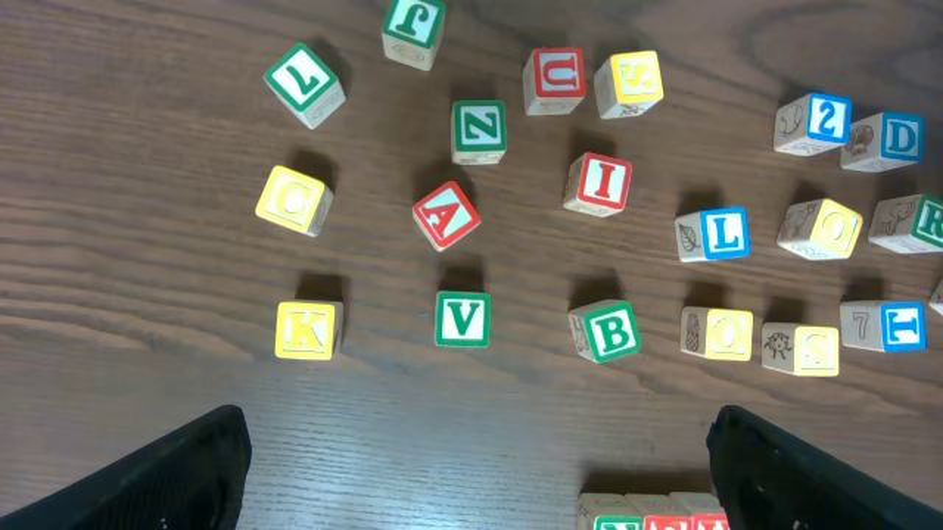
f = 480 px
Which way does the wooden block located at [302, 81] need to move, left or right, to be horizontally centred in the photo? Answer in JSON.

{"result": "right"}

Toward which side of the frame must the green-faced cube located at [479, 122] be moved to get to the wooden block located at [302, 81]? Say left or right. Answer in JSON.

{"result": "left"}

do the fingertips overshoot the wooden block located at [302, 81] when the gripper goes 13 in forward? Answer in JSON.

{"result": true}

